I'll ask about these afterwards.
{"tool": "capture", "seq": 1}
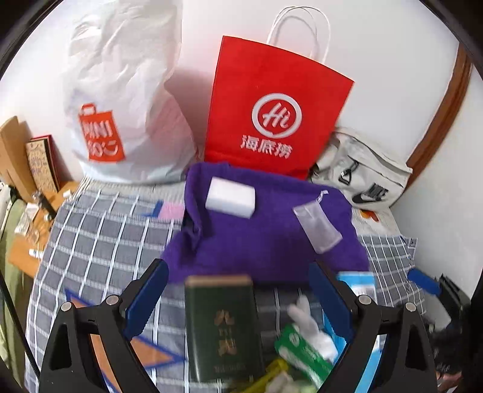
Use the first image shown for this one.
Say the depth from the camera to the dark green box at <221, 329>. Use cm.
The dark green box at <221, 329> lies at roughly 16.2 centimeters from the camera.

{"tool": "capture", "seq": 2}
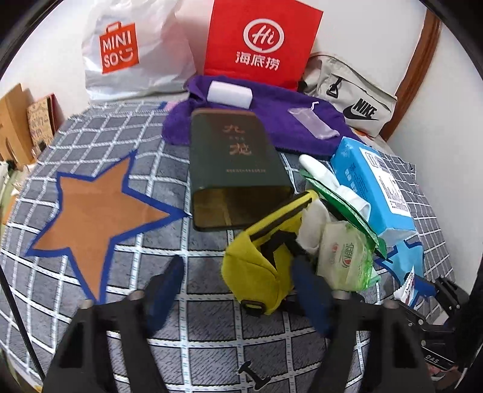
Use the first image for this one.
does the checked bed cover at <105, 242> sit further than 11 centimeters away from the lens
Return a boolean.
True

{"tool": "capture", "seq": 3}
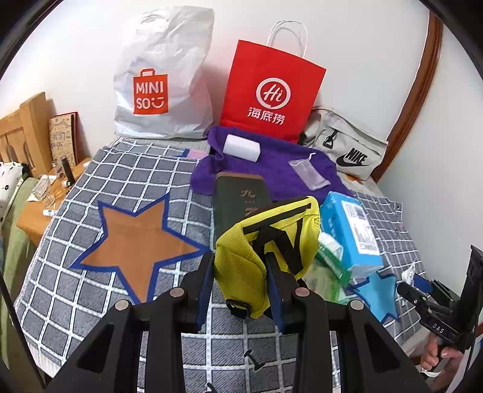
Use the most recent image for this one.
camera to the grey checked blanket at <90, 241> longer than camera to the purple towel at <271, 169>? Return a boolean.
False

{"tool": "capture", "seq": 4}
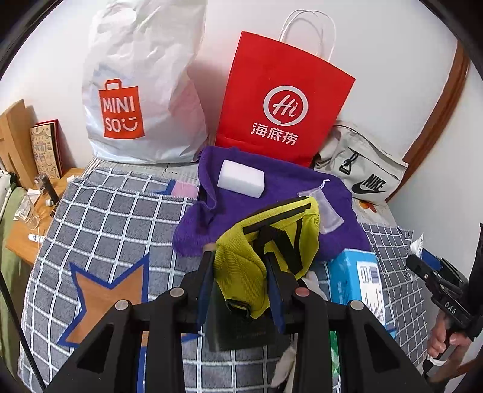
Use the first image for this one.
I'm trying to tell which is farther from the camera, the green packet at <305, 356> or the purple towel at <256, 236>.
Of the green packet at <305, 356> and the purple towel at <256, 236>, the one farther from the camera is the purple towel.

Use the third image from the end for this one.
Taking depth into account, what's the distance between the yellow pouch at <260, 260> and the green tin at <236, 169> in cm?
In the real scene, the yellow pouch at <260, 260> and the green tin at <236, 169> are separated by 6.7 centimeters, point to point.

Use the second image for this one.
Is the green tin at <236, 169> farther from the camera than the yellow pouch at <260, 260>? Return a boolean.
True

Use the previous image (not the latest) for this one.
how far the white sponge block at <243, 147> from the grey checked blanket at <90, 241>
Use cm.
The grey checked blanket at <90, 241> lies at a distance from the white sponge block at <243, 147> of about 35.0 centimeters.

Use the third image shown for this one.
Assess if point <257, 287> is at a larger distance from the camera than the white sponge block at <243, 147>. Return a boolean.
False

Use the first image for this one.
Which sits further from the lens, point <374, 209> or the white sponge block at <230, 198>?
Seen from the camera, of the white sponge block at <230, 198> and point <374, 209> the further one is point <374, 209>.

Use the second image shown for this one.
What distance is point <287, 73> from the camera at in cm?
The distance from the camera to point <287, 73> is 33.1 centimeters.

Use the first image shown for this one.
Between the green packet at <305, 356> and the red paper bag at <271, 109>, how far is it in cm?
The Euclidean distance from the red paper bag at <271, 109> to the green packet at <305, 356> measures 36.7 centimeters.

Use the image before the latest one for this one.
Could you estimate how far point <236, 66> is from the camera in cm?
From where the picture was taken, point <236, 66> is about 33.8 centimeters away.

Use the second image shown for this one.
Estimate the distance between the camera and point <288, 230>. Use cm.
From the lens, point <288, 230> is about 12.4 centimeters away.

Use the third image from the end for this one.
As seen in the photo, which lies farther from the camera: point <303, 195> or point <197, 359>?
Seen from the camera, of point <303, 195> and point <197, 359> the further one is point <303, 195>.

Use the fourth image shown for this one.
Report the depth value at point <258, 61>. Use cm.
Looking through the camera, point <258, 61> is about 23.6 centimeters away.

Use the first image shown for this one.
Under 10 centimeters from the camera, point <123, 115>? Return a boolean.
False

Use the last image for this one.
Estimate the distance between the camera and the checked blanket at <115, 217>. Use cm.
Relative to the camera, the checked blanket at <115, 217> sits at a depth of 24.8 centimeters.

